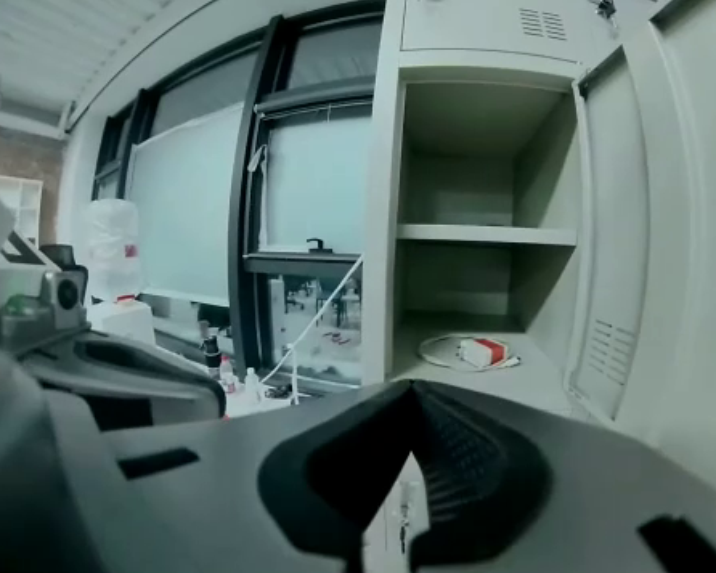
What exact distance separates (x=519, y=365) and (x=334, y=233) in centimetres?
98.6

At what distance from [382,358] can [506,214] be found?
0.54 meters

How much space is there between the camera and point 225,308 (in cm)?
154.2

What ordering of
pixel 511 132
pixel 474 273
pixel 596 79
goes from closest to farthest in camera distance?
pixel 596 79
pixel 511 132
pixel 474 273

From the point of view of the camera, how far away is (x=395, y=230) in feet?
0.98

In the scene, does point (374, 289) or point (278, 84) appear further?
point (278, 84)

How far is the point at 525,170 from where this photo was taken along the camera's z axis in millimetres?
448

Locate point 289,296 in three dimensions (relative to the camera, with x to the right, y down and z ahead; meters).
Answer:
(-0.393, 0.057, 1.422)

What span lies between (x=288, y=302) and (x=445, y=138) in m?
1.22

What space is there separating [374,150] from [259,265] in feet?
3.55

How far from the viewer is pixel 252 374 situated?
3.743 ft

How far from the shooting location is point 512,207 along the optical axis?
0.56 m

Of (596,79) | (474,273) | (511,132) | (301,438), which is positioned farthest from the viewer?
(474,273)

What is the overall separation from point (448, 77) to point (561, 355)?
1.471 ft

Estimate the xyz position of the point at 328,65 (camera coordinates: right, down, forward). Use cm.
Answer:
(-24.5, -129.7, 113.8)

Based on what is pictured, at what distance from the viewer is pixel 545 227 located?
0.36 m

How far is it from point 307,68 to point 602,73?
5.404ft

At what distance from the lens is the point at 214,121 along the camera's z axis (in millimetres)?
1378

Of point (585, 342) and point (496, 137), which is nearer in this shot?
point (585, 342)

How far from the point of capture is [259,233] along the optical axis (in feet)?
4.33

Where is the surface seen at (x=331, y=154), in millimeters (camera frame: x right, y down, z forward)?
(-151, -642, 1115)

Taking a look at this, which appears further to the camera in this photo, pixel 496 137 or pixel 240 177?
pixel 240 177

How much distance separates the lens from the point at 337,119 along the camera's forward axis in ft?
3.53
